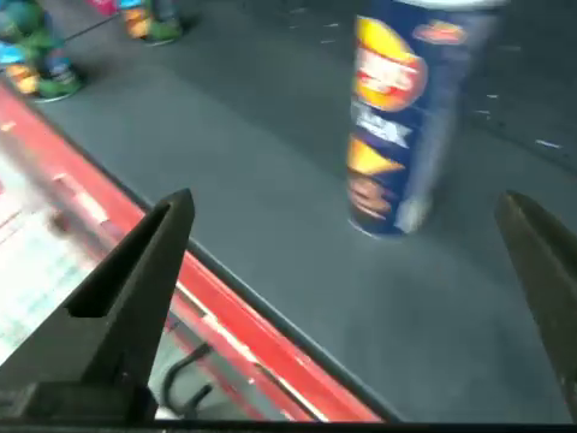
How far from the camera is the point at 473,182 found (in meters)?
0.364

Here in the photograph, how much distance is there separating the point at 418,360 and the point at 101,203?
1.047 feet

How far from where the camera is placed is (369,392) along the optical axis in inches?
10.41

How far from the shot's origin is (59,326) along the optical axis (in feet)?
0.256

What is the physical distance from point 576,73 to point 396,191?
203 mm

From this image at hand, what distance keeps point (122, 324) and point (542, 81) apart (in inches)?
15.56

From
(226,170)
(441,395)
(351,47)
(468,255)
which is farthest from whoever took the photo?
(351,47)

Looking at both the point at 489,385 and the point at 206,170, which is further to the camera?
the point at 206,170

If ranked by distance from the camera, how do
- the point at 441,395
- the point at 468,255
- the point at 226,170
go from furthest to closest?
the point at 226,170, the point at 468,255, the point at 441,395

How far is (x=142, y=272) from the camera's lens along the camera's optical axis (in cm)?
9.1

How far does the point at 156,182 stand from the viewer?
0.383 meters

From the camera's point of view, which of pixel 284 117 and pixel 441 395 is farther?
pixel 284 117

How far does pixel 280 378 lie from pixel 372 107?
0.200 metres

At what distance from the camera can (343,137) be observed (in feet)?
1.332

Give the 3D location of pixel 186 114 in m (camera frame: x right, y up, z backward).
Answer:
(-0.108, 0.110, -0.437)

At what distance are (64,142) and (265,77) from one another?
0.225 metres

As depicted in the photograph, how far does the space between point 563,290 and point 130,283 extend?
96 mm

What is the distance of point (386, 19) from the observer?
0.572 ft

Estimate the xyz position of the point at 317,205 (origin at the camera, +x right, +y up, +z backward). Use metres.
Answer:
(0.028, 0.010, -0.357)

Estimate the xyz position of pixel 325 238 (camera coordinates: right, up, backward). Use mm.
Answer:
(32, -19, -336)

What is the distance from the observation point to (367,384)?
267mm

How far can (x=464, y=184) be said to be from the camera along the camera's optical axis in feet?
1.187
